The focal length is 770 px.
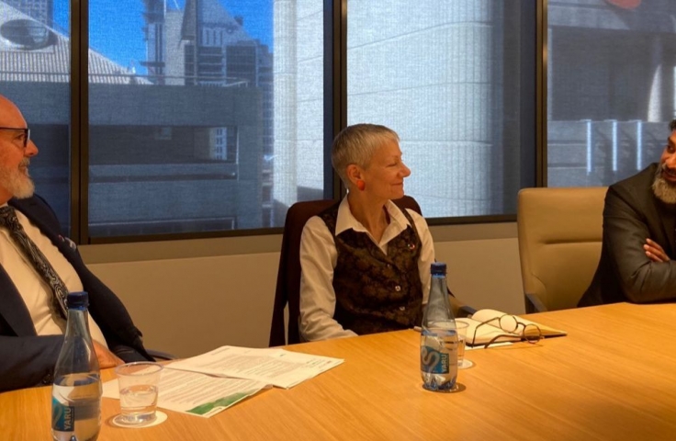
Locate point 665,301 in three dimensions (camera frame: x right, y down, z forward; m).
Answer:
(1.13, 0.28, 2.65)

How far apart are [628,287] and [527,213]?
1.75ft

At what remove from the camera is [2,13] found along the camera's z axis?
11.3 ft

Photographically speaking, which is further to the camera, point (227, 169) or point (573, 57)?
point (573, 57)

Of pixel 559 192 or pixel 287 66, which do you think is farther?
pixel 287 66

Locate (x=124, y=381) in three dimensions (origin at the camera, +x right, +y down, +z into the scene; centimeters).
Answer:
(-41, 31, 149)

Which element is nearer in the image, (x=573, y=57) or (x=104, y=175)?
(x=104, y=175)

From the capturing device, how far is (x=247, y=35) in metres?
4.00

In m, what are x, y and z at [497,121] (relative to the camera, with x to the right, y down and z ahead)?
(0.99, -0.62, 4.80)

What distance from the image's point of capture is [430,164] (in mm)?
4613

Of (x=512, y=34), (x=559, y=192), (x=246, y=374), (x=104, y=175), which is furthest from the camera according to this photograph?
(x=512, y=34)

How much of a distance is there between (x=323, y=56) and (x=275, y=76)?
0.33 metres

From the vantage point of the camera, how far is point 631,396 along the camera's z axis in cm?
161

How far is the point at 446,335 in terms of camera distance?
161 cm

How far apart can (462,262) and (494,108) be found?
100 cm

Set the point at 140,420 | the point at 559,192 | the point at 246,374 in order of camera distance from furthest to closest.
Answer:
the point at 559,192, the point at 246,374, the point at 140,420

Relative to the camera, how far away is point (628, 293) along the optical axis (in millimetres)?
2666

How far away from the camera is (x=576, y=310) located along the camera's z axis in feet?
8.21

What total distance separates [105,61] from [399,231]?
72.1 inches

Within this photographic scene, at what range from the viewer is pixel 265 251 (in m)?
4.05

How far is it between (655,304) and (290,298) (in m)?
1.25

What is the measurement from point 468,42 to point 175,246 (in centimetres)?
217

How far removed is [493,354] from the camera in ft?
6.41
